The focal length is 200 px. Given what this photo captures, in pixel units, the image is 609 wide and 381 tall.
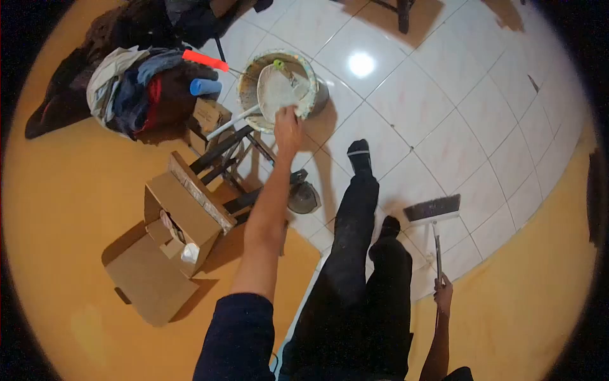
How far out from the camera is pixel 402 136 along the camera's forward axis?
73.7 cm

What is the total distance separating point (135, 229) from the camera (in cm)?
51.5

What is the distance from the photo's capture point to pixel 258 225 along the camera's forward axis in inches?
12.21

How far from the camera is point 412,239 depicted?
909 mm

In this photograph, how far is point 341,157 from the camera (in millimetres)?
864

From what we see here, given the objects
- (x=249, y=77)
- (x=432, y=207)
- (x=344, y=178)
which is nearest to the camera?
(x=249, y=77)

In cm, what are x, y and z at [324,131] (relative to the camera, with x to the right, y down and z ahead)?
(9.2, -30.1, 85.4)

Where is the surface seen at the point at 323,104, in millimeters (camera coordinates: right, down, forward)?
(86, -409, 794)

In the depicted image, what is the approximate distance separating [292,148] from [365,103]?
0.496 meters

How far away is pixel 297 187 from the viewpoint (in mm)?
953

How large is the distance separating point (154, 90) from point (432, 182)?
4.325 feet

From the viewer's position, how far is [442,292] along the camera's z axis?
416 mm

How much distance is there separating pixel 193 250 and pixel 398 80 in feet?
3.447

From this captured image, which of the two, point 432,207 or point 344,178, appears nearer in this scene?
point 432,207

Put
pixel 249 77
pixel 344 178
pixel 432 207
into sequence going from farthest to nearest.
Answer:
1. pixel 344 178
2. pixel 432 207
3. pixel 249 77

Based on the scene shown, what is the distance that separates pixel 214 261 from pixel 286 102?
2.106 feet

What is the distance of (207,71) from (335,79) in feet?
2.286

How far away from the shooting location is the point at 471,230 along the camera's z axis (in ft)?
2.513

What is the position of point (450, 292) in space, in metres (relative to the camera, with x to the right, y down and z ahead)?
(0.443, 0.286, 0.414)

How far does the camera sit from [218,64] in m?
0.464

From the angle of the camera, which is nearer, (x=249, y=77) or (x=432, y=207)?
(x=249, y=77)

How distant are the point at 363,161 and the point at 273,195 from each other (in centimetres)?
59.2
